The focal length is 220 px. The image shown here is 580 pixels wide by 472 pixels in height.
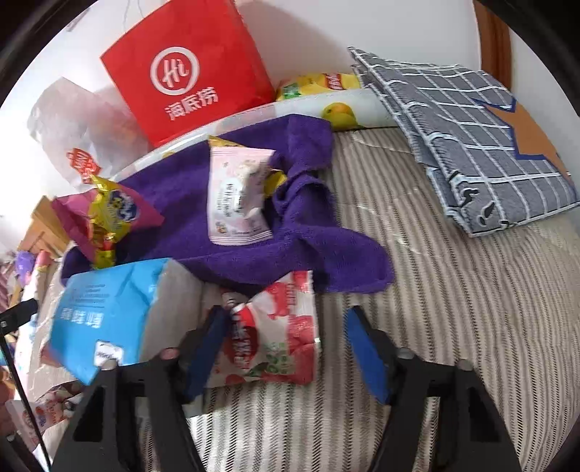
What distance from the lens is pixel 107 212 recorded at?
151mm

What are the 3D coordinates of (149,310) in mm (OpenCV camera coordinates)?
(-65, 28, 90)

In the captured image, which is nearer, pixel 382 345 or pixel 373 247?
pixel 382 345

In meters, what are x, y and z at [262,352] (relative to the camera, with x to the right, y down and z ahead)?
(-0.012, 0.051, 0.106)

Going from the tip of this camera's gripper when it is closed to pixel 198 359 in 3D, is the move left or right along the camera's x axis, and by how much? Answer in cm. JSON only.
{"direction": "left", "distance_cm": 3.5}

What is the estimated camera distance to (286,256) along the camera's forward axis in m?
0.115

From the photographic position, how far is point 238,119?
24.9cm

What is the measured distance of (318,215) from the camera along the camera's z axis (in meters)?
0.134

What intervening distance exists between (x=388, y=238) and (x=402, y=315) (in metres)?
0.057

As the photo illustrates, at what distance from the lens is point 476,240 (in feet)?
0.399

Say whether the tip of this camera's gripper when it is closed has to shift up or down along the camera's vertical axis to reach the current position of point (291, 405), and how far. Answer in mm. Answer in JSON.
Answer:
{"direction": "down", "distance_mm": 45}

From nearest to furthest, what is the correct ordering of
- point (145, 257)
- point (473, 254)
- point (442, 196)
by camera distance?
point (473, 254), point (442, 196), point (145, 257)

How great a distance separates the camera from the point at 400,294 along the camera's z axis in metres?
0.121

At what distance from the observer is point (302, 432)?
0.089 metres

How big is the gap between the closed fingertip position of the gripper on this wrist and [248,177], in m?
0.092

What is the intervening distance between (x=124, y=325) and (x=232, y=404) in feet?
0.244

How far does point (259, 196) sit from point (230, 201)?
20 mm

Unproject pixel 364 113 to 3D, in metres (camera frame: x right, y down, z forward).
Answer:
(0.096, -0.171, 0.223)

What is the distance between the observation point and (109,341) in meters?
0.079

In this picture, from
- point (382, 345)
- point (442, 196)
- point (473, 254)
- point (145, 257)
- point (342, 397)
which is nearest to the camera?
point (382, 345)

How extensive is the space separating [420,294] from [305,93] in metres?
0.308

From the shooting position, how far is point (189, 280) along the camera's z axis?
0.405 ft

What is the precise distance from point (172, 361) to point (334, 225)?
4.65 inches

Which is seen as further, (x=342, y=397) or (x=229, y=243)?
(x=229, y=243)

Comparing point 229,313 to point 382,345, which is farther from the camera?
point 229,313

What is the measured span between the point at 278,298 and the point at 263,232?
59 mm

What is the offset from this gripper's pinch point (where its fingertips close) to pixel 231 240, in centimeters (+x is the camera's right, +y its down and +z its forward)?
(-4.4, -4.5, 3.9)
